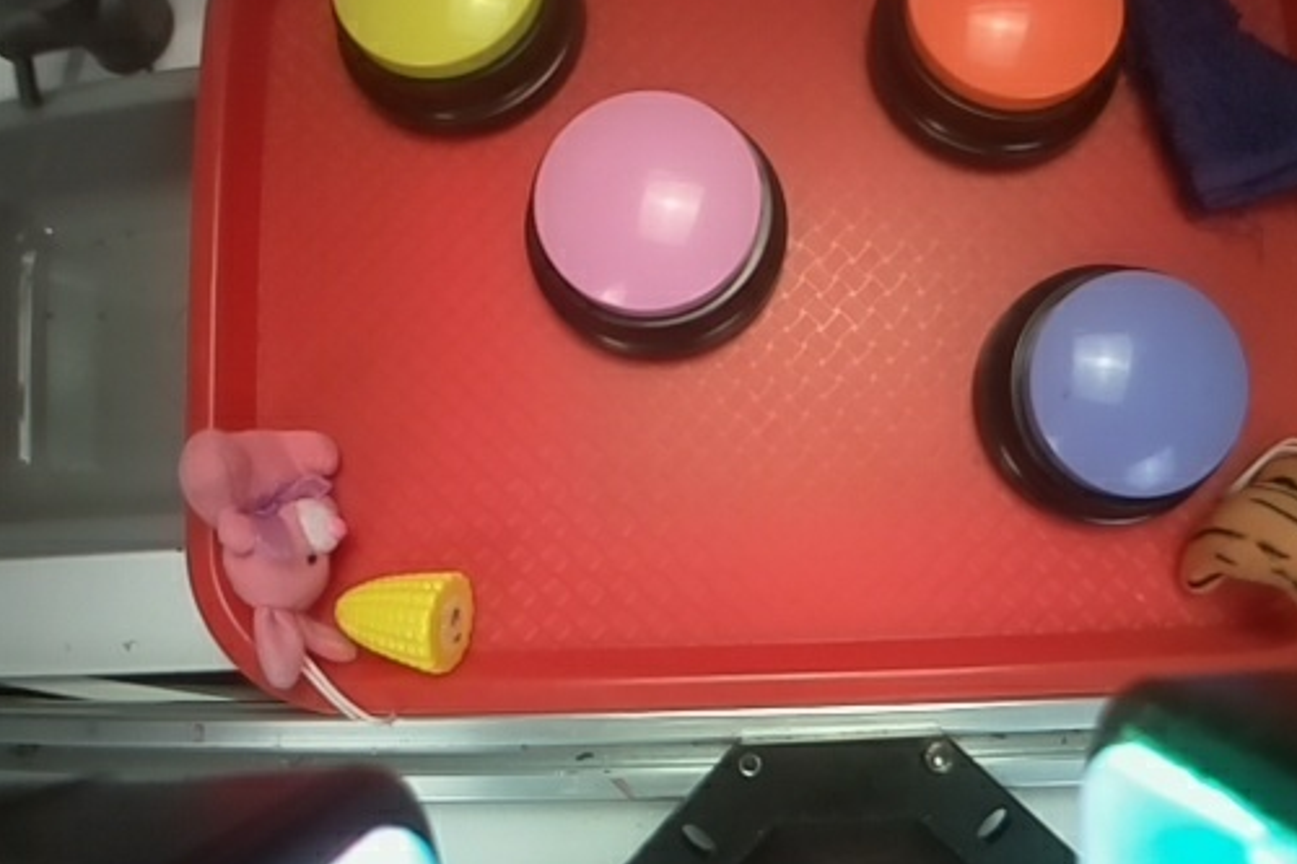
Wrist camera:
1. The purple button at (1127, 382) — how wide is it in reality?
7.5 centimeters.
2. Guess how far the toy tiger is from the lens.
26.6 centimeters.
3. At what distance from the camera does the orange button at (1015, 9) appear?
26.6 centimeters.
